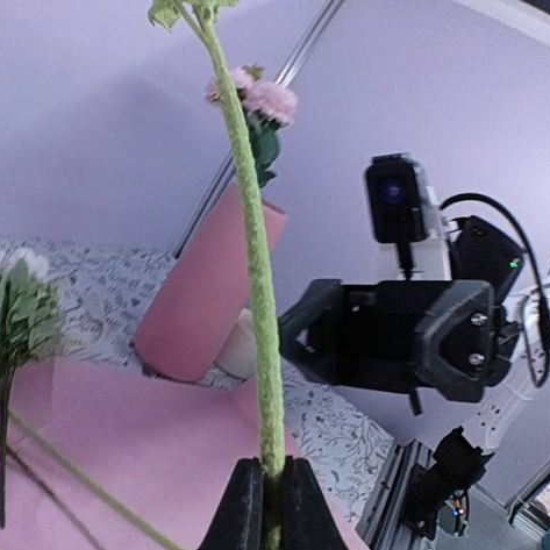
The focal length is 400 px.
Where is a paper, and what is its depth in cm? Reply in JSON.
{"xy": [161, 442], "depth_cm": 41.1}
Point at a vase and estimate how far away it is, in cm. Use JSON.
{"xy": [191, 316], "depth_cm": 50.2}
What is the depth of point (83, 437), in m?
0.350
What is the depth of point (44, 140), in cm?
54.9
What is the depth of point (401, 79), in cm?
79.4
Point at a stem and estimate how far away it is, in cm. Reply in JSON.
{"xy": [258, 252], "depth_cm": 10.4}
